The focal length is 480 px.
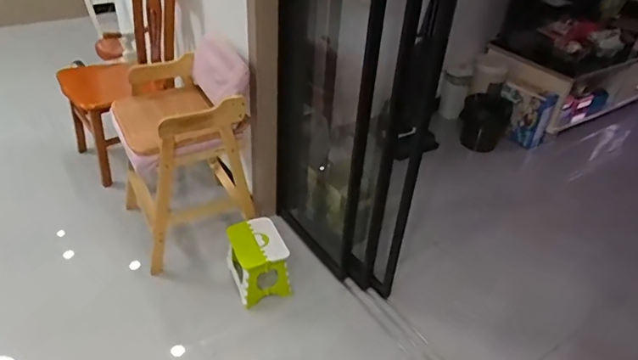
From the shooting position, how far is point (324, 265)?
1899 millimetres

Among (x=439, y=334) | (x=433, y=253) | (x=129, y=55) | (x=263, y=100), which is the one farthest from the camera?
(x=129, y=55)

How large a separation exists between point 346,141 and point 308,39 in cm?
79.7

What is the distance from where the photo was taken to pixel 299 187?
2183mm

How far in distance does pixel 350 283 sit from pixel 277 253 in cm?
34.9

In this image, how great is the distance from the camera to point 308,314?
1764 mm

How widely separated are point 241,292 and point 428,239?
0.82 m

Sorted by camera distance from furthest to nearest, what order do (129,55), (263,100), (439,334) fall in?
(129,55) → (263,100) → (439,334)

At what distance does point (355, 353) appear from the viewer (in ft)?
5.05

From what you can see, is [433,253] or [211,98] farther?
[433,253]

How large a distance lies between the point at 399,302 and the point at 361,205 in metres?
0.41

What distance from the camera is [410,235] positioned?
2.02 m

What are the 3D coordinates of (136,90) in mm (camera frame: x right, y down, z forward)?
(-719, -352, 1885)

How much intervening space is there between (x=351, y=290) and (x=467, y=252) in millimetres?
597

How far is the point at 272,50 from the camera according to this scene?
1.75 m

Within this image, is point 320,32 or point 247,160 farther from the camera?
point 247,160

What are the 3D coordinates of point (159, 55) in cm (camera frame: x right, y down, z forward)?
(-74.3, -57.8, 222.7)

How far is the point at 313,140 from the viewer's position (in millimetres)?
2105

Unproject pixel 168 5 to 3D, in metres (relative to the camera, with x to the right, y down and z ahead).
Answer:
(-0.647, -0.750, 2.060)

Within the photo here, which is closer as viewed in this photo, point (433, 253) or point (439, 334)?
point (439, 334)

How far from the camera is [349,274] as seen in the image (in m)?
1.88

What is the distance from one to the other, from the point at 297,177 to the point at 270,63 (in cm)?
57.8

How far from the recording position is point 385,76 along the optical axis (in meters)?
1.57
